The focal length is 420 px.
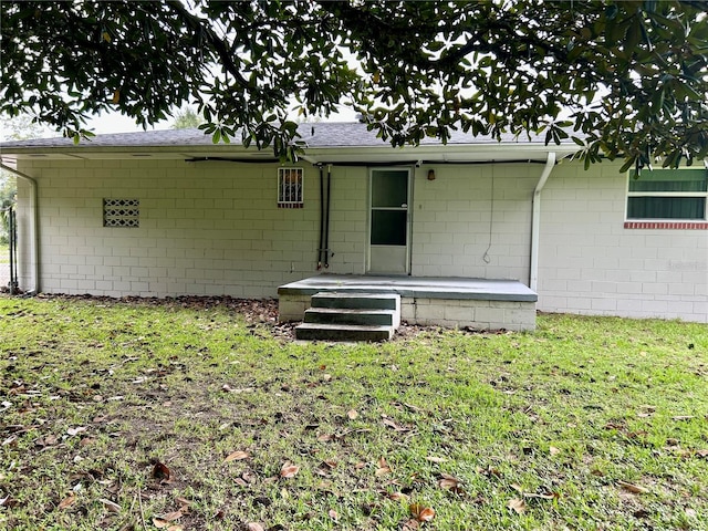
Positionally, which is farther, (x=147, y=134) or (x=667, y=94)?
(x=147, y=134)

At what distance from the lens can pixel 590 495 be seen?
2.06m

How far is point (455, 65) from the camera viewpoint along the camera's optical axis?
10.2 ft

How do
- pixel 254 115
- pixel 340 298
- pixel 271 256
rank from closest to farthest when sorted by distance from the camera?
pixel 254 115 → pixel 340 298 → pixel 271 256

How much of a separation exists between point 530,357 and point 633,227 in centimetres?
403

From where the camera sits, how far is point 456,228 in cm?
739

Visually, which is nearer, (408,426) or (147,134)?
(408,426)

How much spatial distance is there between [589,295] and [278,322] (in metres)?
5.16

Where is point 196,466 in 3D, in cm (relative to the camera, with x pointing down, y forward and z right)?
(110, 229, -86)

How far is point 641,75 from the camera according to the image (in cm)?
229

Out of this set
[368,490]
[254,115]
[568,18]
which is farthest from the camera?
[254,115]

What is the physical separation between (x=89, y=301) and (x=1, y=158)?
3.23 meters

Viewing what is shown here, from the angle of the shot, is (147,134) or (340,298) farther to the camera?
(147,134)

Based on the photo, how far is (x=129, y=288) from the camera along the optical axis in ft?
27.1

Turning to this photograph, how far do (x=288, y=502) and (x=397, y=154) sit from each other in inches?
224

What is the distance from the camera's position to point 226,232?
8.00 m

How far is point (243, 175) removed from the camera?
7895 millimetres

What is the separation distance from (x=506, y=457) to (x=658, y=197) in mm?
6391

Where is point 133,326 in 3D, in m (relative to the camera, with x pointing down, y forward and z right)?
(0.84, 5.71, -3.00)

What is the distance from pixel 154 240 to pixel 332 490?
736 centimetres

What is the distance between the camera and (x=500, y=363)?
4.16 m

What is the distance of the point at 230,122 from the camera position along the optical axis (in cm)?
352

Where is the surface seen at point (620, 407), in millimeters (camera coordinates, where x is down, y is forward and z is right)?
(1051, 3104, 1968)
